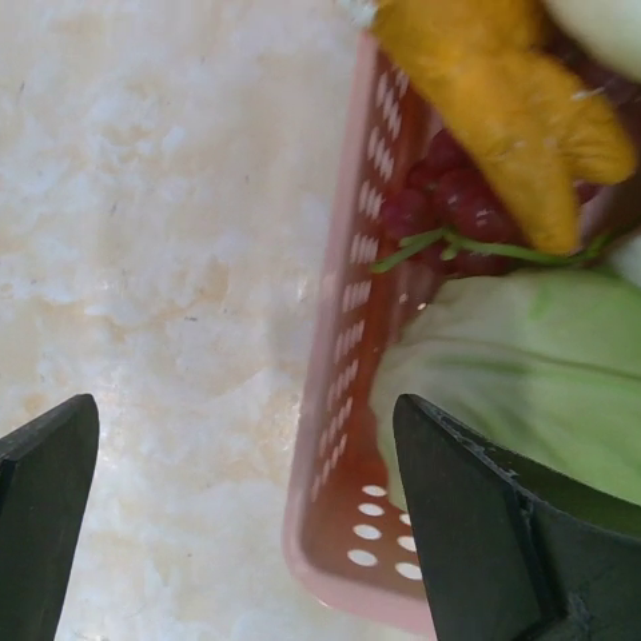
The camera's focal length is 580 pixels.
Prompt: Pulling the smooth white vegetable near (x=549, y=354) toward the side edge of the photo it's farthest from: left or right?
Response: Left

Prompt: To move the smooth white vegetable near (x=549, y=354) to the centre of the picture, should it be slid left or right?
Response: Left

